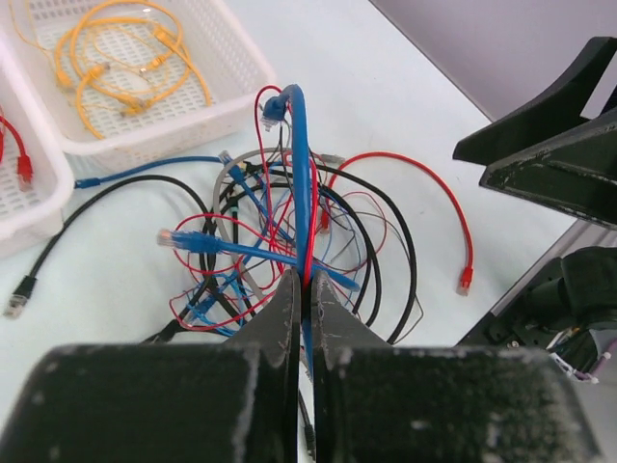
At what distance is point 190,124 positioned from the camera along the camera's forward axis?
1.338 ft

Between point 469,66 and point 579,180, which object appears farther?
point 469,66

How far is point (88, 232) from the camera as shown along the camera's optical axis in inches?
17.03

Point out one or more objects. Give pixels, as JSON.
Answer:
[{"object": "blue cable", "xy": [301, 164]}, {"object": "thin red wire", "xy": [261, 149]}]

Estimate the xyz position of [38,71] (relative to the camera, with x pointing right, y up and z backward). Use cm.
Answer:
(-34.0, 20.2, -46.3)

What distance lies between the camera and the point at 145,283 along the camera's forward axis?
424 millimetres

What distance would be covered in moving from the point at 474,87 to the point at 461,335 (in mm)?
527

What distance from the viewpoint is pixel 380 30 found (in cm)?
73.5

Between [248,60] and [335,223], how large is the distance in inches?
9.54

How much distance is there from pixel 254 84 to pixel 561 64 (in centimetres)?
52.2

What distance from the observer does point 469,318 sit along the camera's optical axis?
50.4 centimetres

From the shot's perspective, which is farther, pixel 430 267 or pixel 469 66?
pixel 469 66

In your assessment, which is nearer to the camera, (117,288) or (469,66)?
(117,288)

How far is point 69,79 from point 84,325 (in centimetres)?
34.0

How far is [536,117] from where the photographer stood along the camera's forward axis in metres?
0.27

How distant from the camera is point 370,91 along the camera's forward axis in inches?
25.63

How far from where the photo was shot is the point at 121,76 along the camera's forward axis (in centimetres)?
53.1

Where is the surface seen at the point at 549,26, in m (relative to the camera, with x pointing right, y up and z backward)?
(0.392, 0.343, -0.617)
